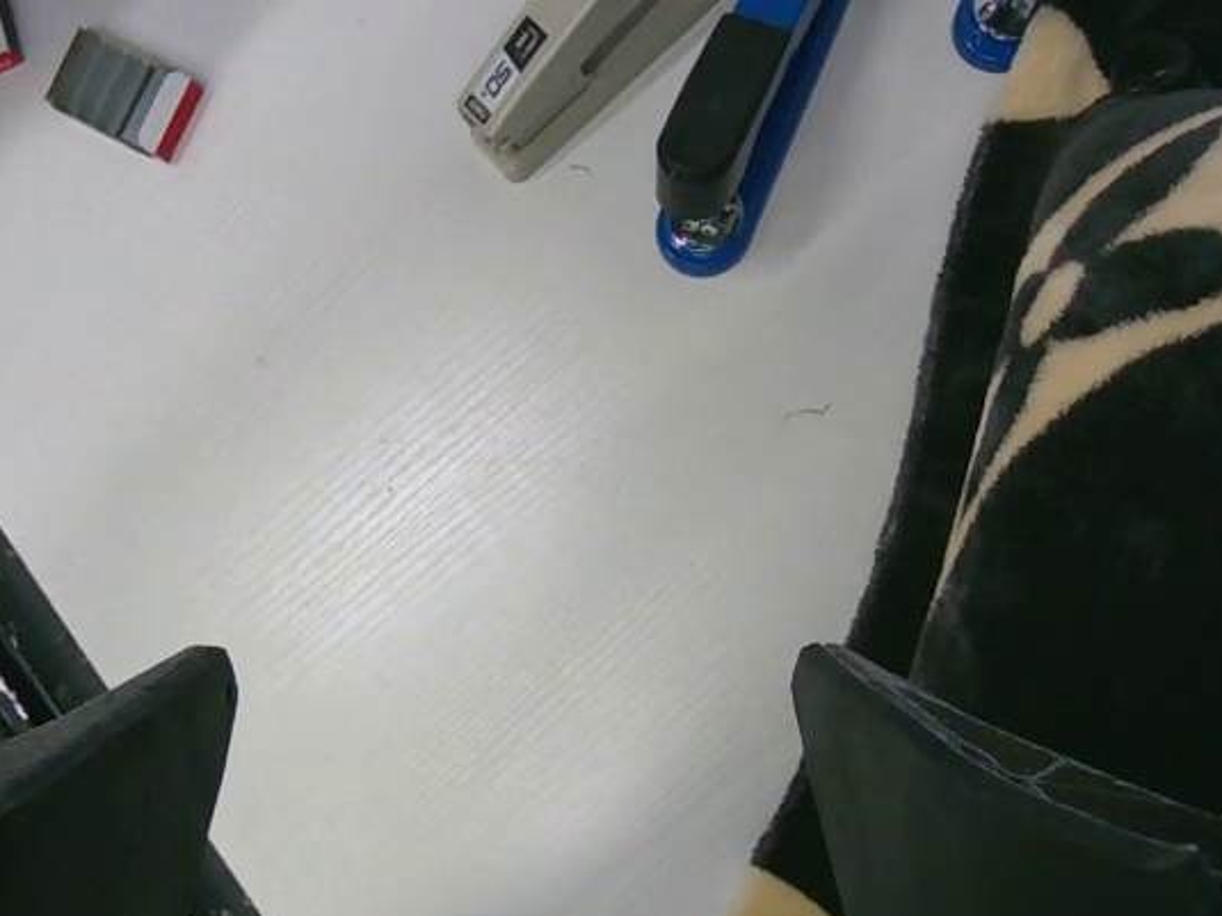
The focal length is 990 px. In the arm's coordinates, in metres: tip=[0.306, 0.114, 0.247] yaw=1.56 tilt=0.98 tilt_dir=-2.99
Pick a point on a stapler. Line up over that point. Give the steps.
Stapler: pixel (764, 55)
Where the gripper would land: (665, 641)
Error right in the picture ≈ 0.042 m
Error up in the picture ≈ 0.194 m
Picture right, in the arm's axes = (cos(yaw), sin(yaw)) = (cos(1.56), sin(1.56)) = (0.011, 1.000)
Picture up, in the arm's axes = (-sin(yaw), cos(yaw)) = (-1.000, 0.011)
Move = error right × picture right + error up × picture up = 0.042 × (0.011, 1.000) + 0.194 × (-1.000, 0.011) = (-0.194, 0.044) m
New position = tip + move = (0.306, 0.114) + (-0.194, 0.044) = (0.112, 0.158) m
Length of the move = √((-0.194)² + 0.044²) = 0.199 m
Lined up already (within 0.02 m)? 0.199 ≥ 0.02, so no
